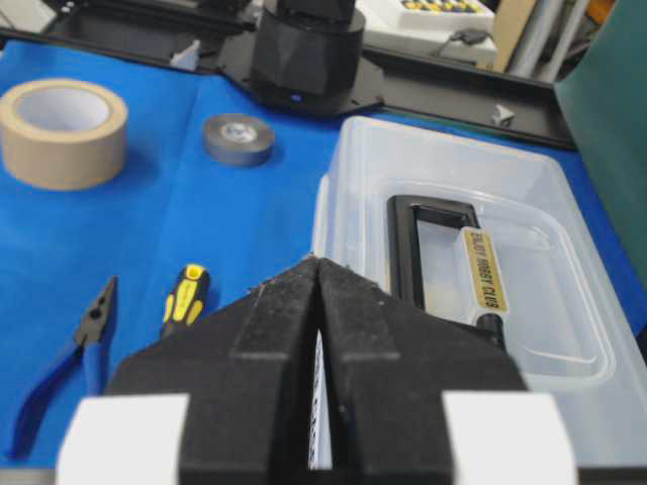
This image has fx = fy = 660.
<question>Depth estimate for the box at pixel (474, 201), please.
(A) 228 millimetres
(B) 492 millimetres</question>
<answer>B</answer>
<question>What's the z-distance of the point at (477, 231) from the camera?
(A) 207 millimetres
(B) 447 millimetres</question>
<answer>B</answer>
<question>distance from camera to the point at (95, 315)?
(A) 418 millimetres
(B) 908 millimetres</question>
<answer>A</answer>
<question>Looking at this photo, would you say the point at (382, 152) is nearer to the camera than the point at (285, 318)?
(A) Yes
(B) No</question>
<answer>B</answer>
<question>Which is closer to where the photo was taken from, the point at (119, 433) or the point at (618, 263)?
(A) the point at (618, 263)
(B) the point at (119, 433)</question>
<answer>B</answer>
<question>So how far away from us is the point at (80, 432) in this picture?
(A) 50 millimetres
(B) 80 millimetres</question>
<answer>B</answer>
